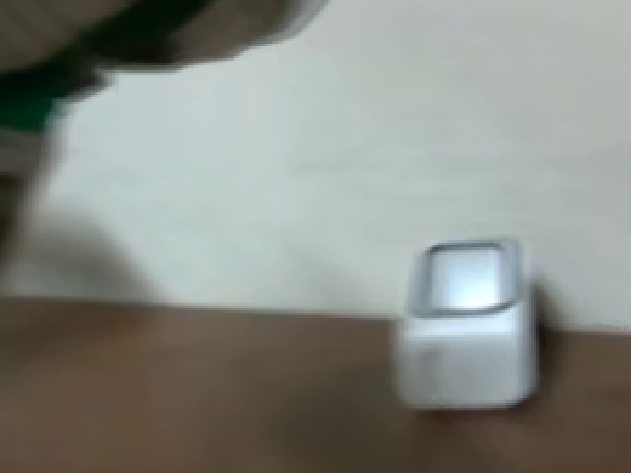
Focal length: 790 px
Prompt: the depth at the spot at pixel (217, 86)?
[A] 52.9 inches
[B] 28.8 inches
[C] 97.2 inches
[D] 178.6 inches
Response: B

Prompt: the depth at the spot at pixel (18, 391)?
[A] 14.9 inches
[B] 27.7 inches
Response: B

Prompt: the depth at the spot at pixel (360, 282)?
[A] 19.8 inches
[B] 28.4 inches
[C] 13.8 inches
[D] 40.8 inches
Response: B

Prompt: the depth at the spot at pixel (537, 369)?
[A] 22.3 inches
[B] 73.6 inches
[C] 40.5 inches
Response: A

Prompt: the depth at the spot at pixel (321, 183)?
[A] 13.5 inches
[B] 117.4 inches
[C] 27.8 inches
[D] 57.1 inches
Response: C

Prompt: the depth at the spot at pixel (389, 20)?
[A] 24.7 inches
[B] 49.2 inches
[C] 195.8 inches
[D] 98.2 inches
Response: A

